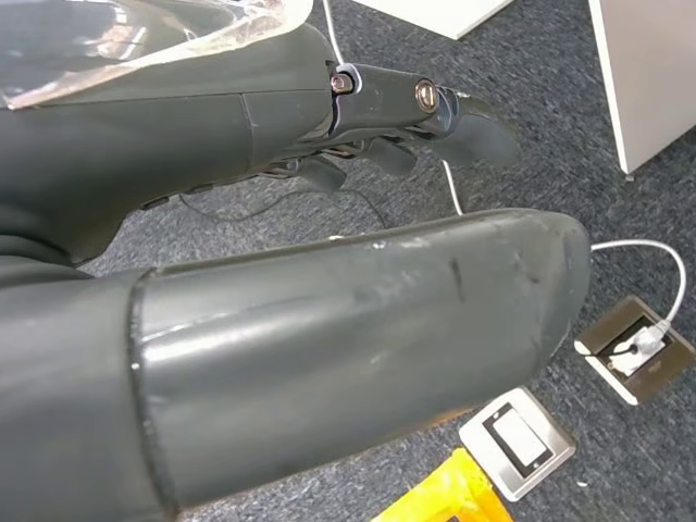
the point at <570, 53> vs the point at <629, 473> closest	The point at <629, 473>
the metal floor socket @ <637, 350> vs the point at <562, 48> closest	The metal floor socket @ <637, 350>
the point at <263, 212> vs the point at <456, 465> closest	The point at <456, 465>
